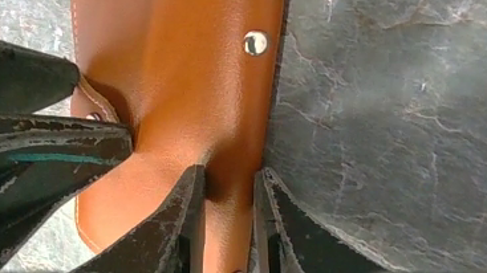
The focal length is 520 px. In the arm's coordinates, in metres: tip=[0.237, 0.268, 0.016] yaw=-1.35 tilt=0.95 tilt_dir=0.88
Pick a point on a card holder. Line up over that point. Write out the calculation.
Card holder: at (174, 70)
Spot straight below the gripper: (230, 179)
Gap right in the picture ≈ -0.017 m
Gap up in the picture ≈ 0.031 m
Picture right, in the arm's axes = (cos(yaw), sin(yaw)) = (cos(-1.35), sin(-1.35)) = (0.219, -0.976)
Picture up, in the arm's axes = (-sin(yaw), cos(yaw)) = (0.976, 0.219)
Move = gap right · picture right + gap up · picture up = -0.017 · (0.219, -0.976) + 0.031 · (0.976, 0.219) = (0.027, 0.023) m
New position = tip + move = (0.237, 0.268) + (0.027, 0.023) = (0.264, 0.291) m
Length of the move = √(0.027² + 0.023²) = 0.035 m
Lined up already (within 0.02 m)? 0.035 ≥ 0.02, so no
